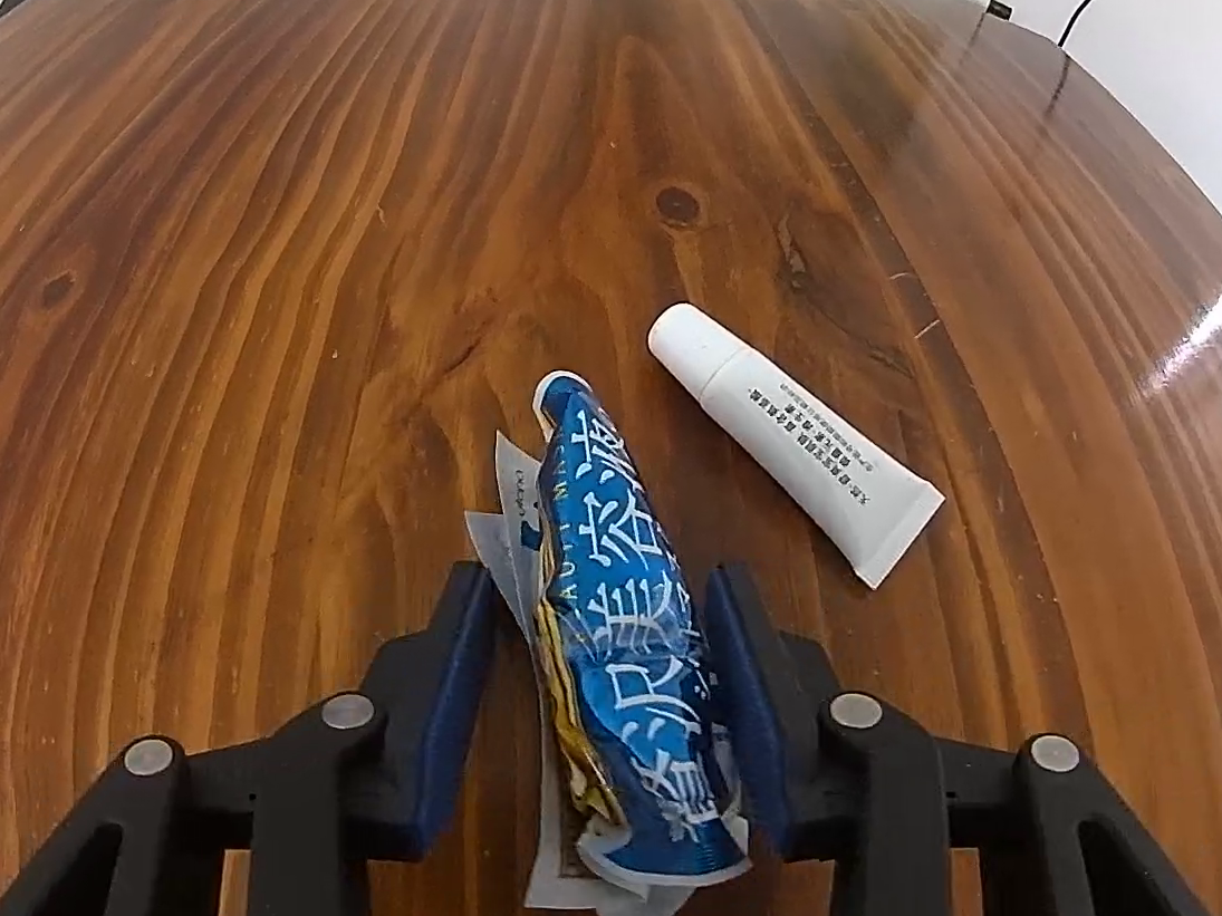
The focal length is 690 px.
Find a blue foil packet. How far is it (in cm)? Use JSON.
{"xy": [626, 669], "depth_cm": 9.1}
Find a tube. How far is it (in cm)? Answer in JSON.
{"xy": [868, 503], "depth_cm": 14.0}
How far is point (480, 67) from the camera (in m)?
0.265
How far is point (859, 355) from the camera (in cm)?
18.4
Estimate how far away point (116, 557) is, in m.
0.122
